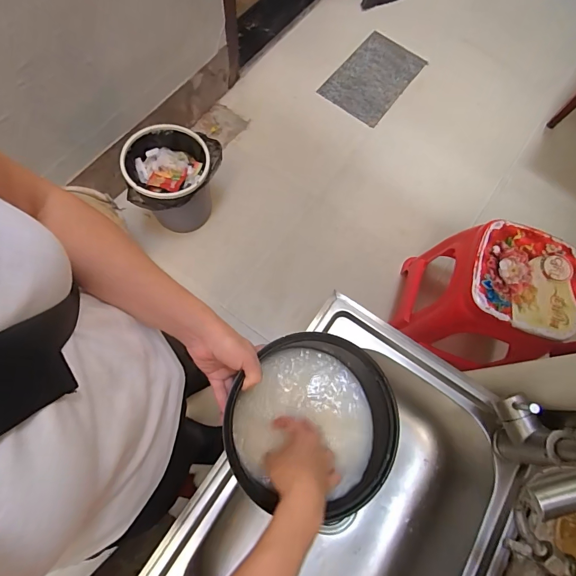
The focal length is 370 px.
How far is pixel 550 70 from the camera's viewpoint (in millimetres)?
1607

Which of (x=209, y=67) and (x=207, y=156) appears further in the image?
(x=209, y=67)

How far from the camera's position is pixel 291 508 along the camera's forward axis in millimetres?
339

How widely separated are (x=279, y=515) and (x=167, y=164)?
1141 millimetres

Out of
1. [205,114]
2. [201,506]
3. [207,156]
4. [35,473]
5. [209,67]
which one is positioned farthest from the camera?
[205,114]

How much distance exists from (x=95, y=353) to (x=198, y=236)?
3.652 feet

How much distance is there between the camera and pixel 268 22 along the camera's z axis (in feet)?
5.401

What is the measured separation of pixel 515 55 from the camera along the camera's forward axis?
164.6cm

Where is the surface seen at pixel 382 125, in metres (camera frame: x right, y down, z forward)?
(0.391, -0.672, 1.532)

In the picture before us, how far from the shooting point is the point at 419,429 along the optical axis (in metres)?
0.675

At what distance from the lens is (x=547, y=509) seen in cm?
29.1

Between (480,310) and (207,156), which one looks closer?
(480,310)

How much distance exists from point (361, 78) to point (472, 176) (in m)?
0.622

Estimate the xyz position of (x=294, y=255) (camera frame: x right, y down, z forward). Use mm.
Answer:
(23, -123, 1401)

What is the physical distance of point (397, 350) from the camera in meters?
0.572

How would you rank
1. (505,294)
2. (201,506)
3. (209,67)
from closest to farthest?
(201,506) → (505,294) → (209,67)

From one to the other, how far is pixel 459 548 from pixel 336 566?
20.9 cm

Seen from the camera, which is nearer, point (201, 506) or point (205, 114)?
point (201, 506)

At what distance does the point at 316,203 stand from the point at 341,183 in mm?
135

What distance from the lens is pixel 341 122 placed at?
5.053 feet

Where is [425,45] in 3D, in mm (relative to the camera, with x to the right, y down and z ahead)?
(597, -1052, 1608)

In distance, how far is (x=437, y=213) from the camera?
1405mm

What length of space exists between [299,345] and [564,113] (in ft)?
5.384
